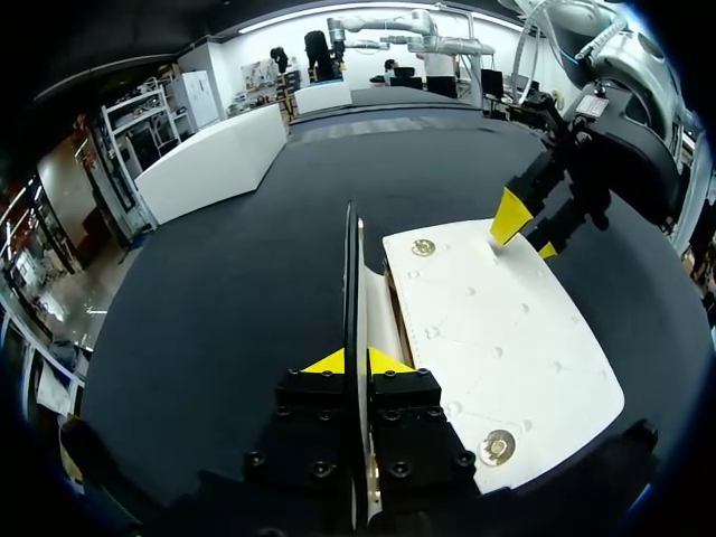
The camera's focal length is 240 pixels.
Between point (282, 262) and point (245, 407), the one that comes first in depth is point (245, 407).
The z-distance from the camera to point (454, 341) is 12 cm.
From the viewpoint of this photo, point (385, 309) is 17 cm away.
